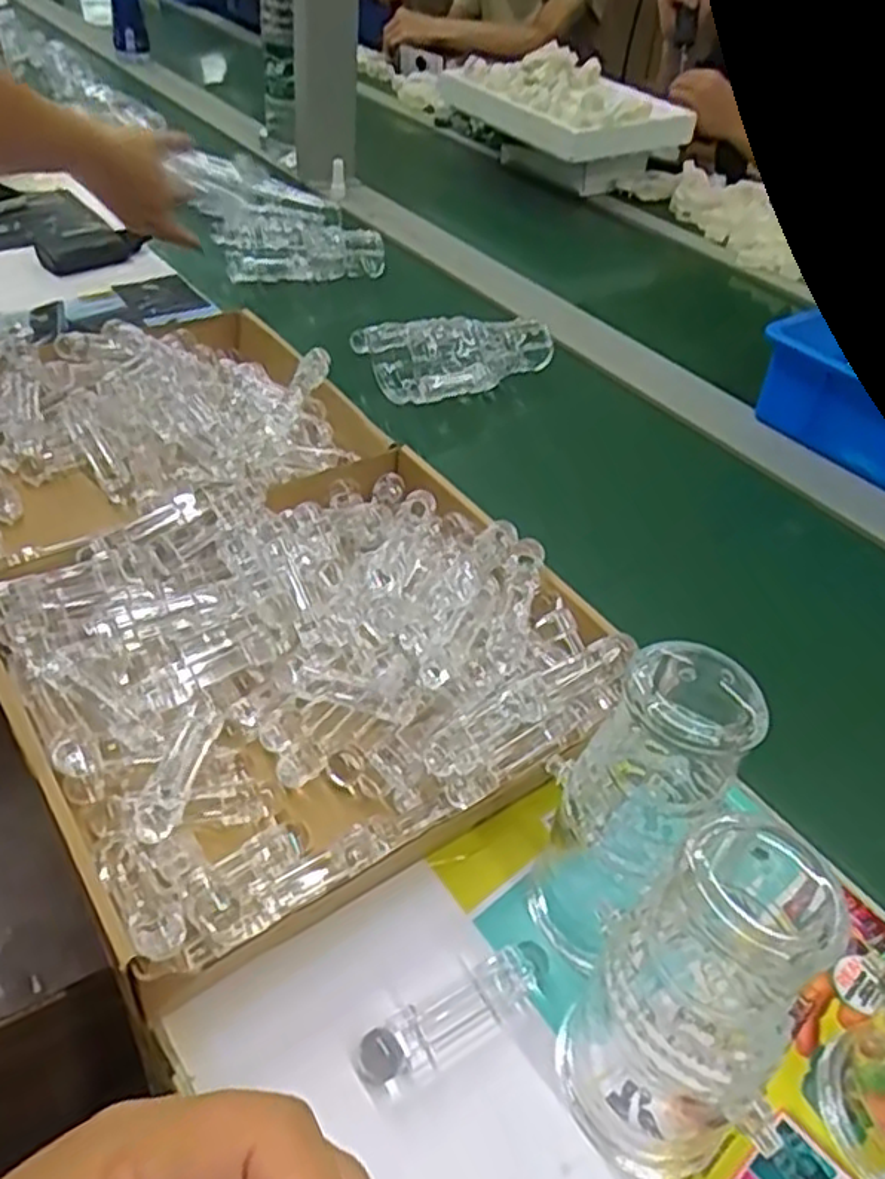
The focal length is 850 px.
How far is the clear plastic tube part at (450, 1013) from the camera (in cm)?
38.5
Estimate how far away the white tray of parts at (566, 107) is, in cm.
135.2
